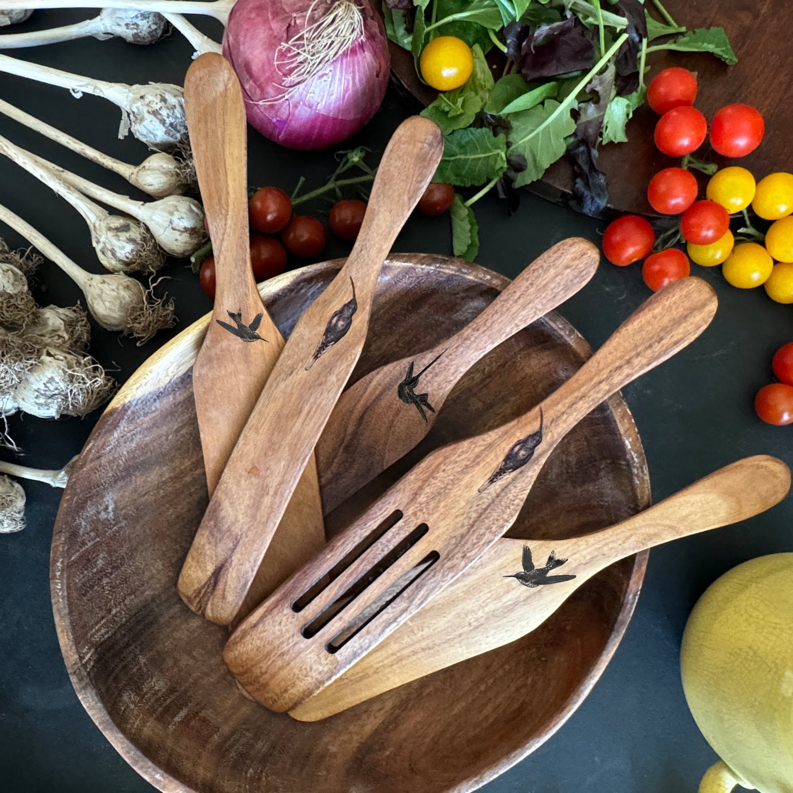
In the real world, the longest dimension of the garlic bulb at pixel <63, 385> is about 4.6cm.
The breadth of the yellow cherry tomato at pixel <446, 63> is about 2.5cm.
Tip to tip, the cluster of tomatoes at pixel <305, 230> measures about 12.7cm.
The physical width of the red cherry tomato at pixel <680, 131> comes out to 2.6cm.
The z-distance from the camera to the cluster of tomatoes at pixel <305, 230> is 55.6cm.
